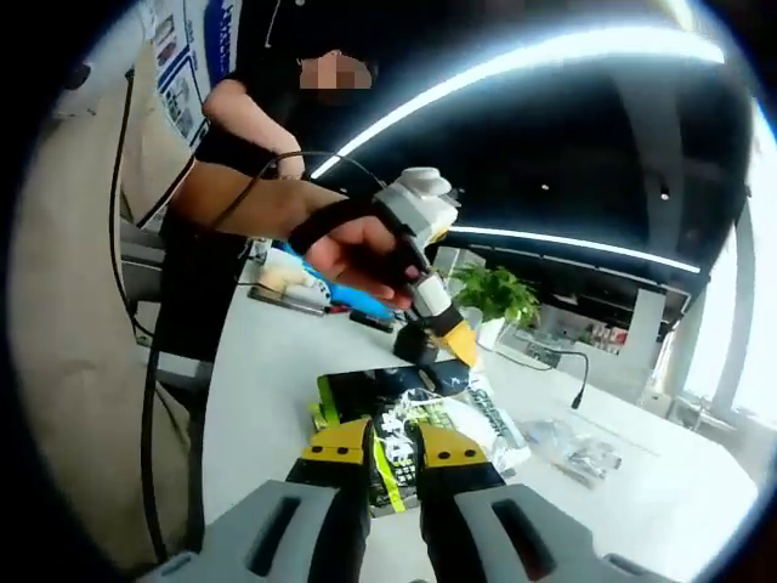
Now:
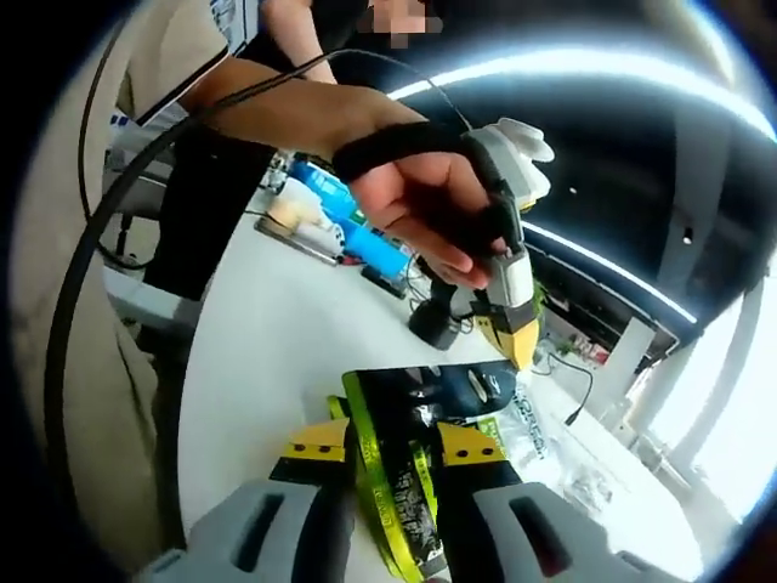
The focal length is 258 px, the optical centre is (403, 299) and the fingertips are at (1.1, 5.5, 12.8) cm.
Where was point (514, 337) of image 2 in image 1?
[446, 338]
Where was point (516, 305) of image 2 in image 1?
[438, 313]
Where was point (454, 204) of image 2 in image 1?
[374, 252]
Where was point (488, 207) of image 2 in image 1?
[397, 247]
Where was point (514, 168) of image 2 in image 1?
[412, 211]
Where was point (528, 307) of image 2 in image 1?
[452, 312]
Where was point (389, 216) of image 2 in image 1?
[334, 273]
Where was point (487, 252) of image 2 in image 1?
[404, 280]
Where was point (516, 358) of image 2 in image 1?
[459, 356]
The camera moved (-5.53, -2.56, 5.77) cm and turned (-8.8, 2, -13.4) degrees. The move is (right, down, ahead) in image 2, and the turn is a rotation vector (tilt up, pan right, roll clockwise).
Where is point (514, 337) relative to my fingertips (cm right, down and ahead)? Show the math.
Match in image 1: (446, 338)
Lens distortion: too large to triangulate
Depth by eye ~ 16.1 cm
Right of the camera ~ 7.5 cm
Down from the camera ~ 2.5 cm
Offset = (right, down, depth) - fingertips = (7.5, 2.5, 16.1) - (1.1, 5.5, 12.8) = (6.4, -3.0, 3.3) cm
Would the fingertips close on that exact spot? no
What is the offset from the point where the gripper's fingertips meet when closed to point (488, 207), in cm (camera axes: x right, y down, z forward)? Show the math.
Match in image 1: (397, 247)
Lens distortion: too large to triangulate
Depth by eye ~ 14.5 cm
Right of the camera ~ 5.2 cm
Down from the camera ~ -5.7 cm
Offset = (right, down, depth) - fingertips = (5.2, -5.7, 14.5) - (1.1, 5.5, 12.8) = (4.1, -11.2, 1.7) cm
Would the fingertips close on that exact spot? no
